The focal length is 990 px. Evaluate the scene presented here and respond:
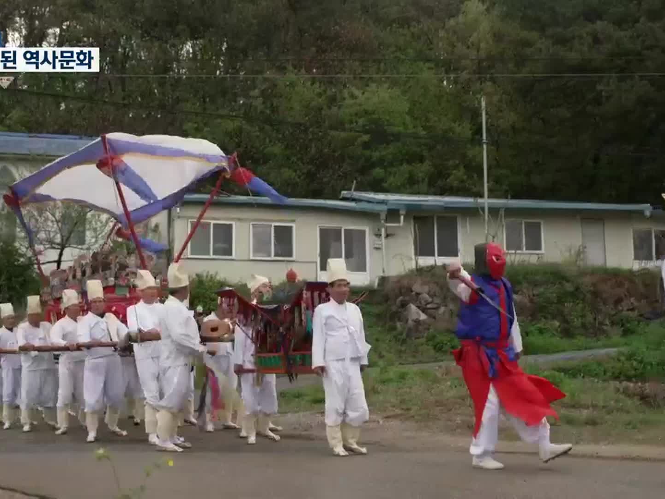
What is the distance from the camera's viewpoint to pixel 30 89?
4.45 m

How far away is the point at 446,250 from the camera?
8571mm

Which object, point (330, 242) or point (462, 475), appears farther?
point (330, 242)

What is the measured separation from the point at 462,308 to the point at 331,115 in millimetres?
1826

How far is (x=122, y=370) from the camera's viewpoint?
30.9 ft

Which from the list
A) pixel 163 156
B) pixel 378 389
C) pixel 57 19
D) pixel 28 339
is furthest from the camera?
pixel 378 389

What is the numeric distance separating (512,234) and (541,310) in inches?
41.3

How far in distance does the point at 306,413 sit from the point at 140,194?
4546mm

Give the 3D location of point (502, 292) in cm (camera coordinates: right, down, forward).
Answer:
(112, 28, 650)

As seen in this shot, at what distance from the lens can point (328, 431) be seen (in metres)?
7.23

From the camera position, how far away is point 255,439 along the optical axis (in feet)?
27.7

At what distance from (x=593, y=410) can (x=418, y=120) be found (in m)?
4.29

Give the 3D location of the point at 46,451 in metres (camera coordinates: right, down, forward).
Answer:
(-1.60, 1.13, 5.52)

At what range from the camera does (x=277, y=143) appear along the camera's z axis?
5.09 metres

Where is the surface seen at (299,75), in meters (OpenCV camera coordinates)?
(-0.16, -0.88, 4.98)

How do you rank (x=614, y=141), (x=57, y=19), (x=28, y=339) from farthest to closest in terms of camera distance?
1. (x=28, y=339)
2. (x=614, y=141)
3. (x=57, y=19)

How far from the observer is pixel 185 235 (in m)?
6.97

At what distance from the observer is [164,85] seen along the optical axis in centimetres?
453

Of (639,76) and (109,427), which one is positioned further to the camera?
(109,427)

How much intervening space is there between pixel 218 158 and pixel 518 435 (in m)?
3.44

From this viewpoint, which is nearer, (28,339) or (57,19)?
(57,19)

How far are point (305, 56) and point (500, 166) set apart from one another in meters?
2.64

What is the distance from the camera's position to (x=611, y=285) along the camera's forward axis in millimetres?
9029
